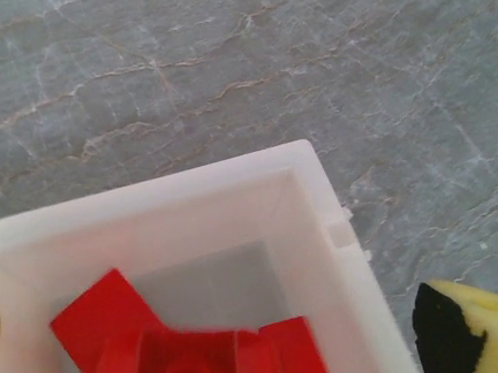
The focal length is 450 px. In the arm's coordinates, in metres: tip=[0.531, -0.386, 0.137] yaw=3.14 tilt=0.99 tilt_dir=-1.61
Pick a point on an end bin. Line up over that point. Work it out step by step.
End bin: at (318, 196)
Where the gripper would land: (192, 360)
Offset right in the image ~ 0.038 m
Offset up in the image ~ 0.040 m
Image right, in the arm's axes = (cos(yaw), sin(yaw)) = (cos(3.14), sin(3.14)) = (-1.000, 0.002)
Image up, in the arm's axes = (-sin(yaw), cos(yaw)) = (-0.002, -1.000)
Move = offset right * image right + offset up * image up = 0.038 * (-1.000, 0.002) + 0.040 * (-0.002, -1.000) = (-0.038, -0.040) m
New position = tip + move = (0.531, -0.386) + (-0.038, -0.040) = (0.493, -0.426) m
Distance to move = sqrt((-0.038)**2 + (-0.040)**2) = 0.055 m
Lined up to begin with (within 0.02 m)? 0.055 >= 0.02, so no
